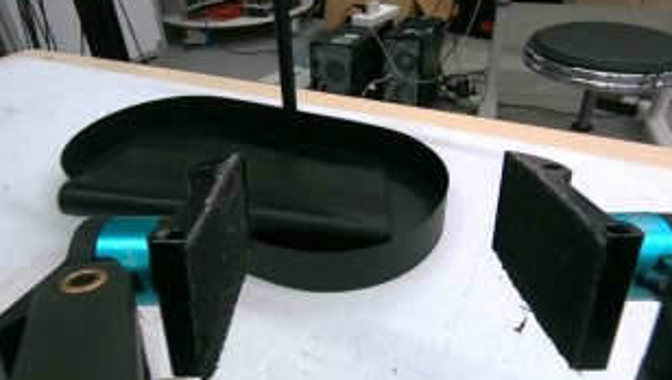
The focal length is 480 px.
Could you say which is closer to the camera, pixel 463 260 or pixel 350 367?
pixel 350 367

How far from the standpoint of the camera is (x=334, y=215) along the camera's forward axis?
0.855 feet

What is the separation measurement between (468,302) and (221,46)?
2787 millimetres

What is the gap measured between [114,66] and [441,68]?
153.5 centimetres

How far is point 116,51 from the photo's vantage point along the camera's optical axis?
1397 millimetres

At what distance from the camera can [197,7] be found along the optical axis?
2.85 metres

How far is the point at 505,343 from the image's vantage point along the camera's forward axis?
23.0cm

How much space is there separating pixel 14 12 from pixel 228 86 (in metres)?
1.54

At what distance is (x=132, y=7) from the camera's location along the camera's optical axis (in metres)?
2.22

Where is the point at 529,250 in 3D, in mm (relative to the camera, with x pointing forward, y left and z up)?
(99, -41, -13)

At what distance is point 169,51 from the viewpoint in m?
2.73

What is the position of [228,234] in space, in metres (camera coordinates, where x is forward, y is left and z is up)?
(0.094, 0.022, -0.009)

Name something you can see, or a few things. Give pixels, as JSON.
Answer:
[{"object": "tray", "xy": [420, 223]}]

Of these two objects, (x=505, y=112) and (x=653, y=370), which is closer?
(x=653, y=370)

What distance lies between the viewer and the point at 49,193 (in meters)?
0.36

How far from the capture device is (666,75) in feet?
2.87

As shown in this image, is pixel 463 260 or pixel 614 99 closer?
pixel 463 260

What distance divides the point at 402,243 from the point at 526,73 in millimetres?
2253
